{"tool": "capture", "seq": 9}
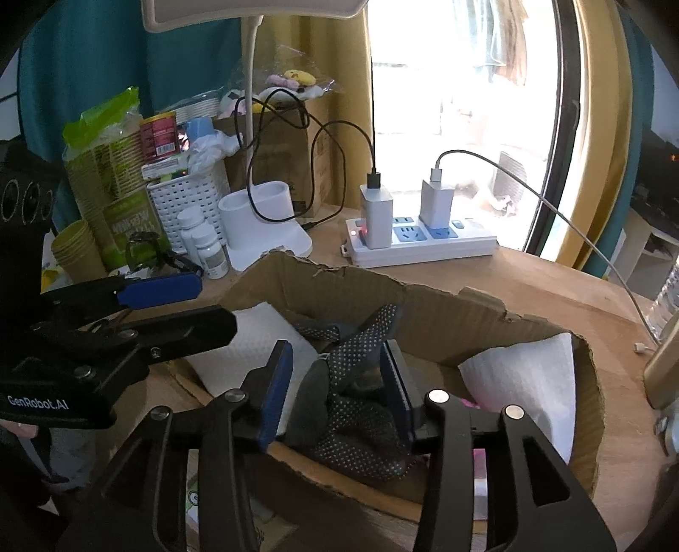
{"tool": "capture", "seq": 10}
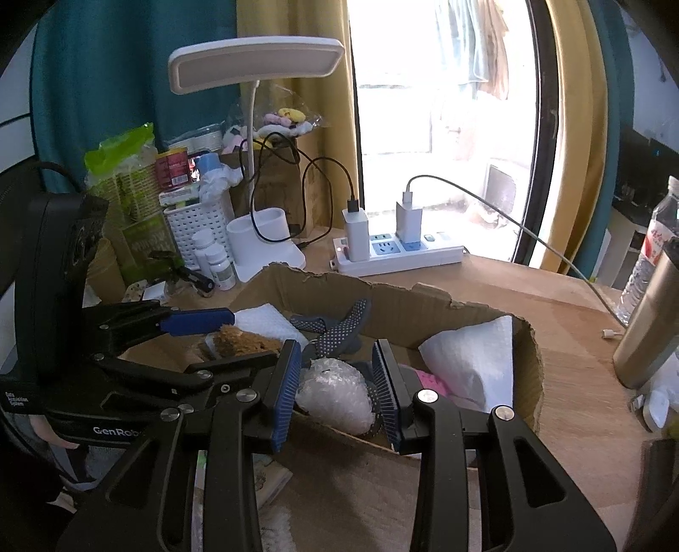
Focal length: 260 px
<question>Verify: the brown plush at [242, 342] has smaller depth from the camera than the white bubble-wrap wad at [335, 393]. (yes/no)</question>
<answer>no</answer>
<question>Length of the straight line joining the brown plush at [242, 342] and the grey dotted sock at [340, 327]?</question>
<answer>0.086 m</answer>
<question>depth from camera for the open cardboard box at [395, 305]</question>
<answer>0.228 m</answer>
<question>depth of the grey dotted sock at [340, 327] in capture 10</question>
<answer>0.230 m</answer>
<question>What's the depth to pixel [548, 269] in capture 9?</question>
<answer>0.265 m</answer>
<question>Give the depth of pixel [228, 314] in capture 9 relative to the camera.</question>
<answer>0.105 m</answer>
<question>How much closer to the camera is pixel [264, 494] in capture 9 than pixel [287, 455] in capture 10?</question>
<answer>0.048 m</answer>
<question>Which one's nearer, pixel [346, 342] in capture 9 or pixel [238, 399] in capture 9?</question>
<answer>pixel [238, 399] in capture 9</answer>
